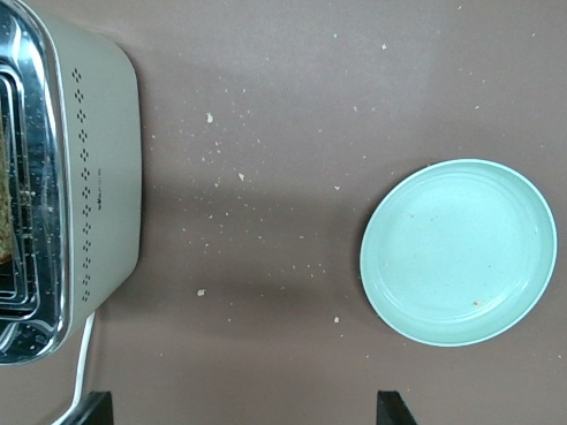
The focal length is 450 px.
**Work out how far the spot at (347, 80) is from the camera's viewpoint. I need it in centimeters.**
43.8

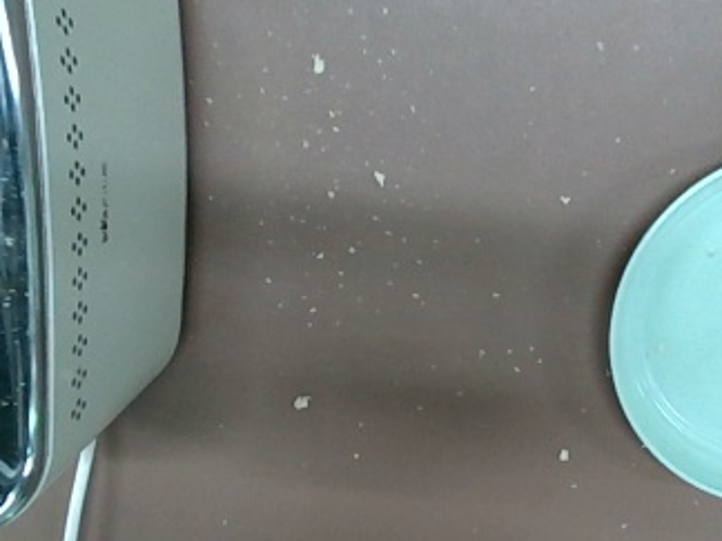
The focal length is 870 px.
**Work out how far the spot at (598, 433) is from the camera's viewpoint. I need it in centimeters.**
47.6

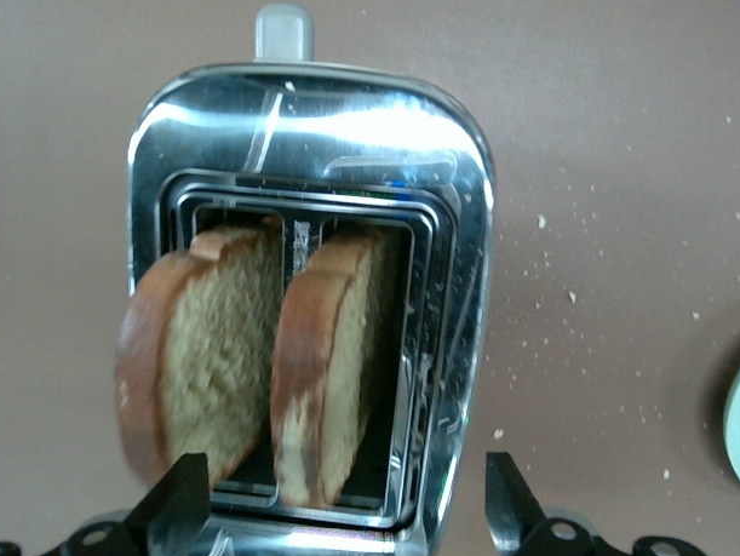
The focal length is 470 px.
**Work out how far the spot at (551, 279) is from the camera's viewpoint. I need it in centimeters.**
36.4

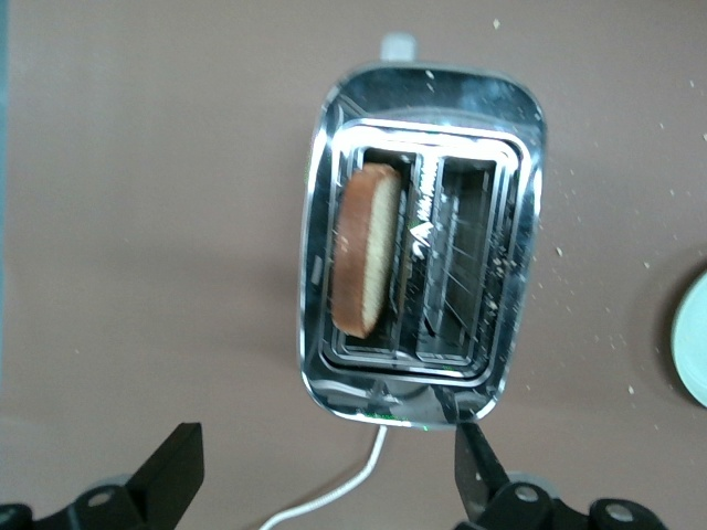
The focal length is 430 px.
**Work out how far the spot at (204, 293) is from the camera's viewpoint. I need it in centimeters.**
47.7

